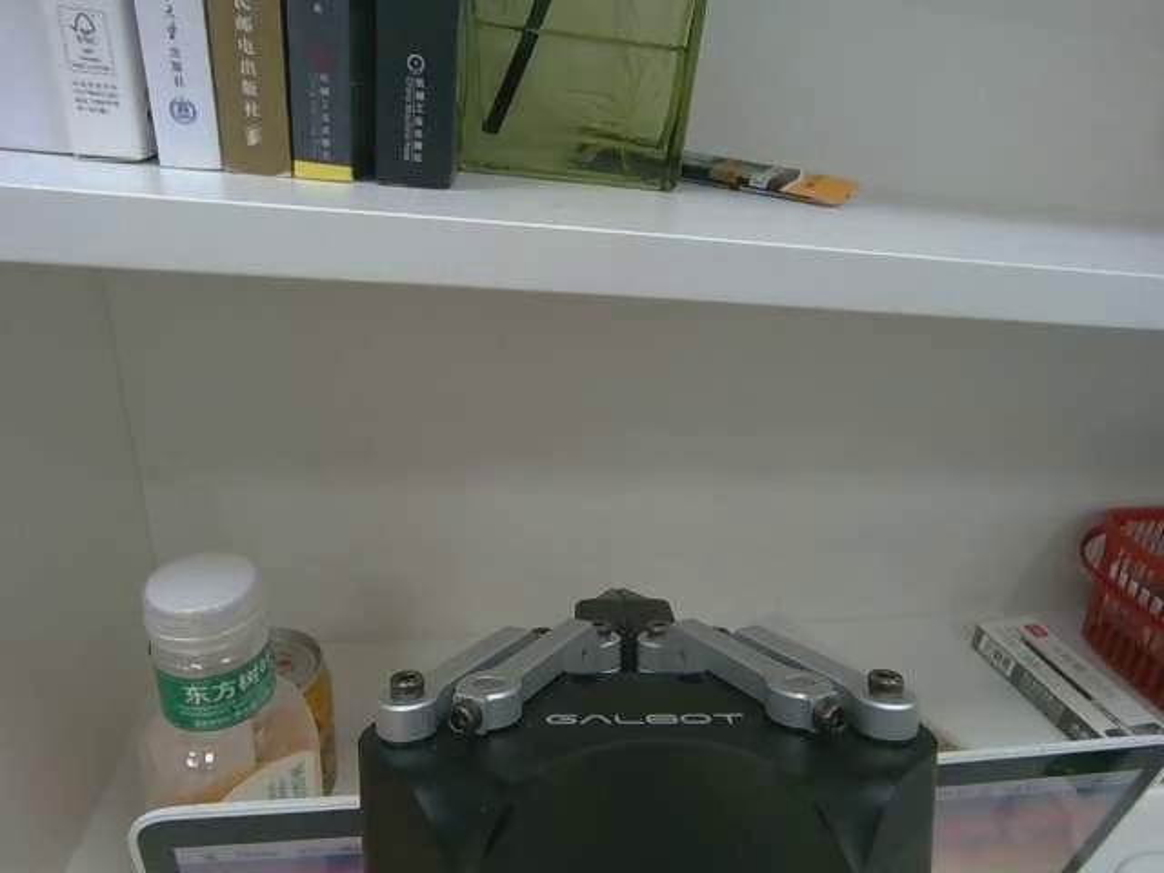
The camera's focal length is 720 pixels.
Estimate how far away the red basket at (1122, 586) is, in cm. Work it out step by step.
Real span ~ 12.6 cm
Edge pixels: (1122, 510), (1122, 673)
Span in pixels = 673 - 510 = 163 px
Depth = focal length * real span / span in pixels = 720 * 12.6 / 163 = 55.7 cm
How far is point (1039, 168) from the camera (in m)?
0.452
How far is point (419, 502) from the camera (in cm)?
46.9
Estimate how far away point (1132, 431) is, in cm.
54.2
